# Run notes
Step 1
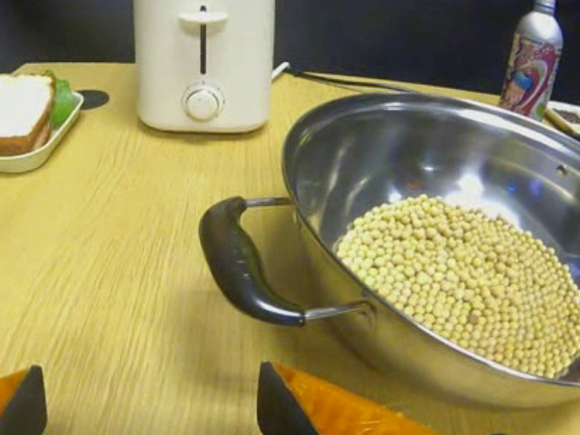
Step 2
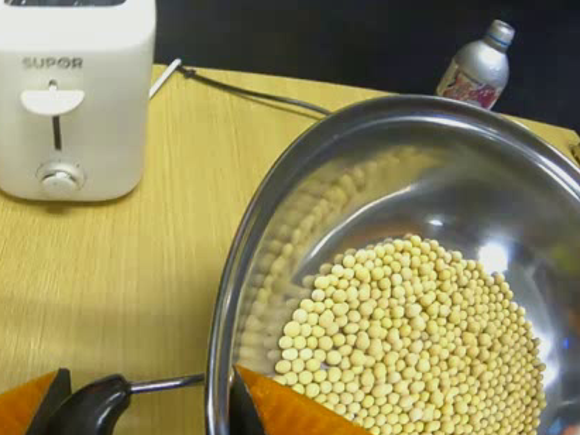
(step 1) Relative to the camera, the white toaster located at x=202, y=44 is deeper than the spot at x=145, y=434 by 14.7 centimeters.
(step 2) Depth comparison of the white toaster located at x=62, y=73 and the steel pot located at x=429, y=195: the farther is the steel pot.
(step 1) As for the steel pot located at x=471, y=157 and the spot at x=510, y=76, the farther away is the spot at x=510, y=76.
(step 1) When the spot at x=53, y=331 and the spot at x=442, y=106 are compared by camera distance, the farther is the spot at x=442, y=106.
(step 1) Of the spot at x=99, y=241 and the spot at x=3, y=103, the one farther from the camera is the spot at x=3, y=103.
